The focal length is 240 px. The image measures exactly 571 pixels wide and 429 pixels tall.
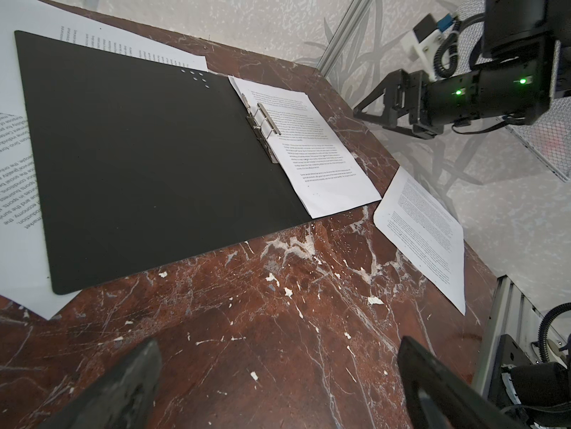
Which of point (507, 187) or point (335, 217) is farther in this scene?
point (507, 187)

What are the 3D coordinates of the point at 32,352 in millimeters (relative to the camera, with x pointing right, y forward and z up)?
(-159, 146, -81)

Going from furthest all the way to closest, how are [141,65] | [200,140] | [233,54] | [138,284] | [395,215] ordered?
[233,54]
[395,215]
[141,65]
[200,140]
[138,284]

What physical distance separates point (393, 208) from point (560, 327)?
0.455 metres

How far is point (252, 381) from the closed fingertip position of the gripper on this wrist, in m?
0.134

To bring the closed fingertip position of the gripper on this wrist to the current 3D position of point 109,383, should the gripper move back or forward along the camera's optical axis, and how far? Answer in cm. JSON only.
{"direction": "back", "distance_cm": 2.5}

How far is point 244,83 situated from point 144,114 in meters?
0.230

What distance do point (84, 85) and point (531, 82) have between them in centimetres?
49.9

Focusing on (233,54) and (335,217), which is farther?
(233,54)

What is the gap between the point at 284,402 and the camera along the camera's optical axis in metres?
0.204

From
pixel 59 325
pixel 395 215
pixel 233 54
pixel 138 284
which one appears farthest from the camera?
pixel 233 54

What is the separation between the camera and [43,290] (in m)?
0.163

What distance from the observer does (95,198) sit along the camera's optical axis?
0.698ft

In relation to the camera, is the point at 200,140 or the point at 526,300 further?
the point at 526,300

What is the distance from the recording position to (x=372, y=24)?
26.49 inches

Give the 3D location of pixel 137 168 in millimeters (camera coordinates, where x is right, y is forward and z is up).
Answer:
(-156, 250, 45)

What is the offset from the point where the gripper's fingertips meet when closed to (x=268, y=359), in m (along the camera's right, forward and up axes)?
(-0.011, 0.121, -0.071)

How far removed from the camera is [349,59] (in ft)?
2.406

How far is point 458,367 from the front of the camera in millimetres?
332

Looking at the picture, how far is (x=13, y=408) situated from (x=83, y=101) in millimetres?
265

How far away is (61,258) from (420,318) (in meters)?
0.416

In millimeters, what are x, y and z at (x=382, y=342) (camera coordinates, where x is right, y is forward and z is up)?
(115, 291, -142)

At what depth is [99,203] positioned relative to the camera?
212 millimetres

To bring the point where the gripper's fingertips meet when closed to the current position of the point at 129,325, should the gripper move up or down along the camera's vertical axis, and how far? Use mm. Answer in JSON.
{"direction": "down", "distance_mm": 27}

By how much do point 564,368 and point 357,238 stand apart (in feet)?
0.967

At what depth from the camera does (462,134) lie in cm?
58.8

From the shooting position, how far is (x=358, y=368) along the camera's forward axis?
0.257m
